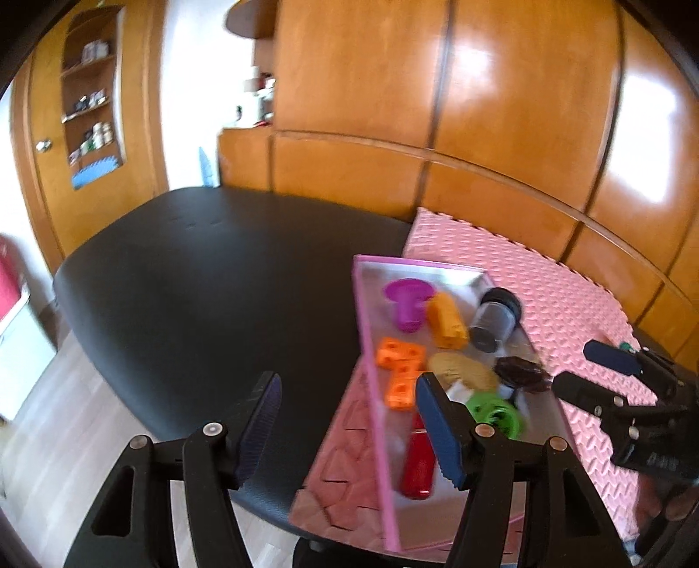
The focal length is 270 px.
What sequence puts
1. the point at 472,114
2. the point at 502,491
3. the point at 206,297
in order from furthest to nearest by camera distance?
the point at 472,114
the point at 206,297
the point at 502,491

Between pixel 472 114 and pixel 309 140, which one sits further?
pixel 309 140

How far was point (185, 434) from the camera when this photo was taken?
0.199 metres

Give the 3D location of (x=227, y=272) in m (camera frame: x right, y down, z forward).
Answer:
(-0.181, -0.049, 0.376)

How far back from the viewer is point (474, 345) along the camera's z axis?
0.877 feet

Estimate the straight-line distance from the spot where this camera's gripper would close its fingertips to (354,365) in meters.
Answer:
0.138

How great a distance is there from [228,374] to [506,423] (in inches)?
10.20

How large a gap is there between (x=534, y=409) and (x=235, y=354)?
32.3 cm

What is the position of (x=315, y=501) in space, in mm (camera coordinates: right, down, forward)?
(-22, 137, 150)

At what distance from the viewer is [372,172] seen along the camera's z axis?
543 mm

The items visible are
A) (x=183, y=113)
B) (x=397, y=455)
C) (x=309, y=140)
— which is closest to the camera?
(x=397, y=455)

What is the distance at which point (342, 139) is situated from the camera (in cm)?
51.7

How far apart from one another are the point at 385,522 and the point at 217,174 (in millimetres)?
940

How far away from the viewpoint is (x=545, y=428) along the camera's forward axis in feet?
0.641

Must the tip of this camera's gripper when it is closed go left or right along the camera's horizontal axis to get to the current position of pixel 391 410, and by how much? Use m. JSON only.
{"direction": "right", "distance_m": 0.036}

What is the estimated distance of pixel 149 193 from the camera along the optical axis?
51.87 inches

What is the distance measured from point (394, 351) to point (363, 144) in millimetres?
482

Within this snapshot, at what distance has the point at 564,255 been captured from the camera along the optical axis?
47.2 centimetres

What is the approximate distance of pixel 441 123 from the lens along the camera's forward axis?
42.1 cm

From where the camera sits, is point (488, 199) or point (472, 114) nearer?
point (472, 114)

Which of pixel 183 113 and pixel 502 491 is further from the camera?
pixel 183 113

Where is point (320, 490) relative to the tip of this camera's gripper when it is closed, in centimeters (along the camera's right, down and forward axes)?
(-1.9, 9.7, 2.7)

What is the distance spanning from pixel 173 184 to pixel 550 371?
206.9cm

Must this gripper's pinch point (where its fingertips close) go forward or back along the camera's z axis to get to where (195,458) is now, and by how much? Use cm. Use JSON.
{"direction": "back", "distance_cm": 7.3}

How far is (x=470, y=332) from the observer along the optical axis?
25.6cm

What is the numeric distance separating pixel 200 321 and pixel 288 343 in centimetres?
12.2

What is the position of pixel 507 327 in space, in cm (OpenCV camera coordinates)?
(16.6, 2.3, 24.2)
